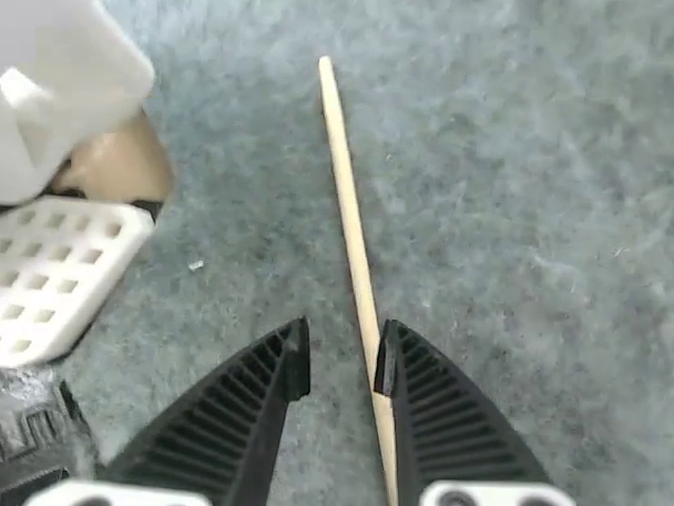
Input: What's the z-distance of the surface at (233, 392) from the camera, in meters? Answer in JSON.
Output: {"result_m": 0.103}
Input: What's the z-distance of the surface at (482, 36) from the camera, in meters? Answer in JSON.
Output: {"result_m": 0.164}
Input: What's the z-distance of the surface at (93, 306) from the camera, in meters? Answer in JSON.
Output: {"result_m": 0.143}
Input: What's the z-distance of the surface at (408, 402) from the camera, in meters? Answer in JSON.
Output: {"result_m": 0.100}
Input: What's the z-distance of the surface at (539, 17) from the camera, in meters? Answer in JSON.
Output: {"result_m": 0.165}
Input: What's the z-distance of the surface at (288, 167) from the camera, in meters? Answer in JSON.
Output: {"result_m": 0.162}
